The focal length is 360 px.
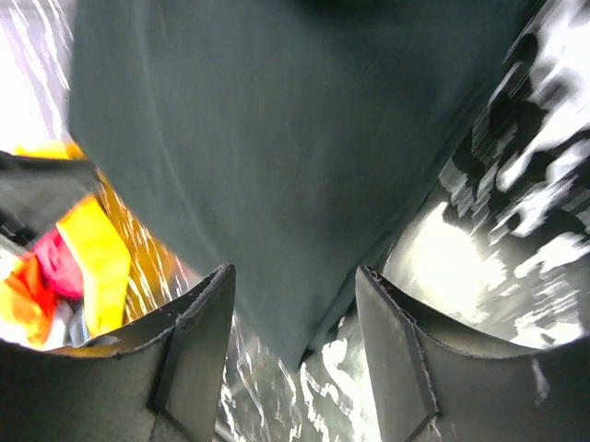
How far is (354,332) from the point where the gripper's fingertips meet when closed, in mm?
101

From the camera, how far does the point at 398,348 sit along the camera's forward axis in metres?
0.089

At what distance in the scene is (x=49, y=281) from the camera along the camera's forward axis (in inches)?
21.74

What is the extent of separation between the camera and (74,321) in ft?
1.772

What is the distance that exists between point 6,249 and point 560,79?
371 mm

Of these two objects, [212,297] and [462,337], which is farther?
[212,297]

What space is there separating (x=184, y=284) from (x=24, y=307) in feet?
1.017

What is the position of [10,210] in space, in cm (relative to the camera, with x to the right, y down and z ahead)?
(-22.9, -1.2, 28.4)

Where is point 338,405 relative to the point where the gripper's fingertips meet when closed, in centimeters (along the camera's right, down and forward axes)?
(3.2, 11.5, 11.8)

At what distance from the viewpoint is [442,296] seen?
0.175 meters

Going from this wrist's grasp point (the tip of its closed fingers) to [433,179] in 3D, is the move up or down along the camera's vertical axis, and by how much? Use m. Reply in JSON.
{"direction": "up", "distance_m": 0.040}

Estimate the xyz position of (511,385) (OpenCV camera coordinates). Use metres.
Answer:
(0.028, 0.021, 0.048)

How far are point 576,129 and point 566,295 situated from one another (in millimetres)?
63

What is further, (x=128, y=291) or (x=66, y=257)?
(x=128, y=291)

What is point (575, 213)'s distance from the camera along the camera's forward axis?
127mm

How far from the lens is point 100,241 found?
46.7cm

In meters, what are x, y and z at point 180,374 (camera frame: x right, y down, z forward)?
(-0.027, 0.034, 0.082)

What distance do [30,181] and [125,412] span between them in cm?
29.8

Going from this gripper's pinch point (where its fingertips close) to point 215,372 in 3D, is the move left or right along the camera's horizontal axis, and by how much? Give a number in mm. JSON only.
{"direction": "left", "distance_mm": 25}

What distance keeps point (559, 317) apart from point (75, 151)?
58.0 centimetres

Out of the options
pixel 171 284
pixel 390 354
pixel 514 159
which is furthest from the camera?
pixel 171 284

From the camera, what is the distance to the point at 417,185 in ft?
0.534

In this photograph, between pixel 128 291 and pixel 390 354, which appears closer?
pixel 390 354

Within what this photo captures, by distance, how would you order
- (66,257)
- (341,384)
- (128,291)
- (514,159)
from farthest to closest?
(128,291), (66,257), (341,384), (514,159)

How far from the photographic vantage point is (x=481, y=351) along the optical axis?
0.063m

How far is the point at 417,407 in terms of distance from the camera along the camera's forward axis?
76mm

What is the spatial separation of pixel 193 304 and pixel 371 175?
0.104 meters
